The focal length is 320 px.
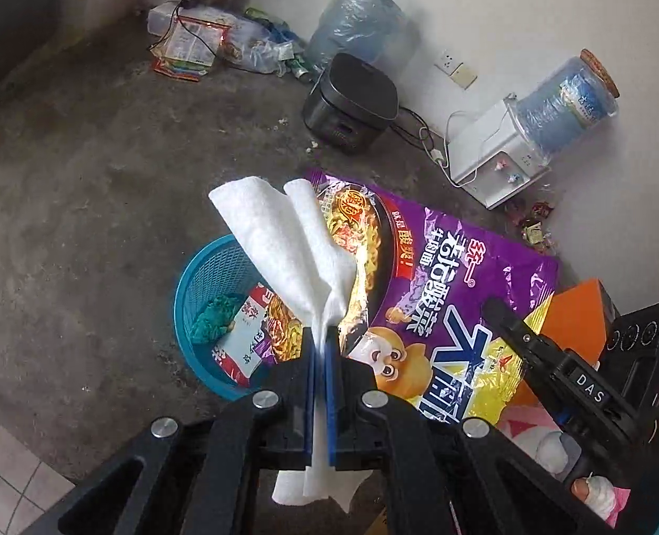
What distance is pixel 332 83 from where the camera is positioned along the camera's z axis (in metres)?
0.76

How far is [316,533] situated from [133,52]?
1.40 m

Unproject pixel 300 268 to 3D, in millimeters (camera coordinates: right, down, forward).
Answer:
(-12, 0, 132)

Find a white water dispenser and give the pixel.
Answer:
[498,149]

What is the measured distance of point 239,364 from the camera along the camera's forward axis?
509 millimetres

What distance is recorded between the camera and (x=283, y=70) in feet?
3.14

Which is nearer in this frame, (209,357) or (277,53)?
(209,357)

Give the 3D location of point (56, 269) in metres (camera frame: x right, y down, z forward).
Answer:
(-0.536, 0.008, 0.467)

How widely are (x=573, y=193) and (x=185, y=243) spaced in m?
1.73

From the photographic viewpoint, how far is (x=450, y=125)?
1.29 m

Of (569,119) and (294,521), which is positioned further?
(569,119)

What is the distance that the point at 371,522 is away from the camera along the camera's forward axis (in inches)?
23.07

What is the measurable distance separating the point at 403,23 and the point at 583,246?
1614 millimetres

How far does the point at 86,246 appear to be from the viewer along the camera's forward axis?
51.4 cm

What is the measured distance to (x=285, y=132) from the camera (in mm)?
876

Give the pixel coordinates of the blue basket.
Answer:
(197, 291)

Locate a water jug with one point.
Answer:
(356,23)

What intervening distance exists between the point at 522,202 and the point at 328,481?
5.419 feet

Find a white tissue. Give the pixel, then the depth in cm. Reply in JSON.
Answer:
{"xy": [281, 238], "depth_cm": 13.2}

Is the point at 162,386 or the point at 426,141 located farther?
the point at 426,141

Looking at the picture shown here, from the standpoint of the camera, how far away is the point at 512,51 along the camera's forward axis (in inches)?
35.57

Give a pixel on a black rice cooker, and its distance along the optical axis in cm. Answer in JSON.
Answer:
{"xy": [350, 101], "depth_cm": 76.9}
